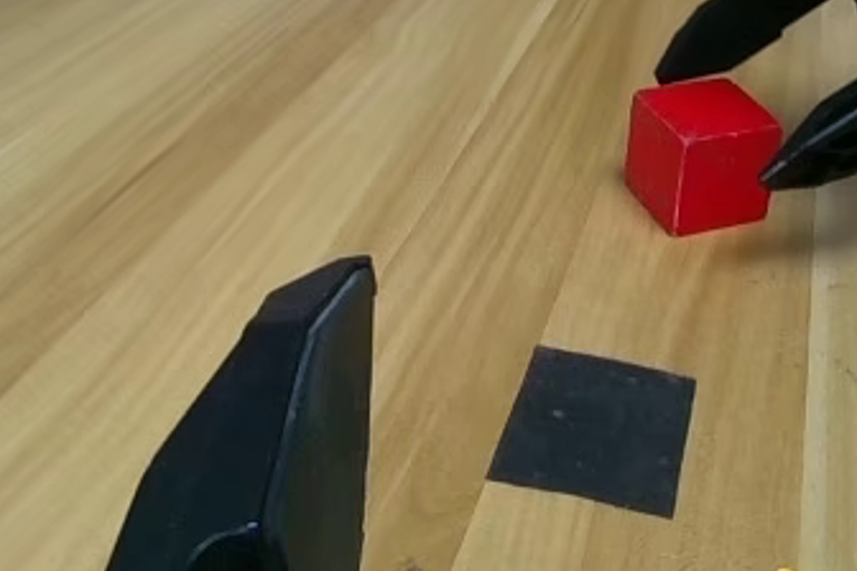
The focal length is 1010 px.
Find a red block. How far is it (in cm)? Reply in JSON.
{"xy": [700, 138], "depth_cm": 34.2}
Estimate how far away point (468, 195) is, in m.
0.375
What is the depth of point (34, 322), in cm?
29.9
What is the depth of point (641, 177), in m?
0.374
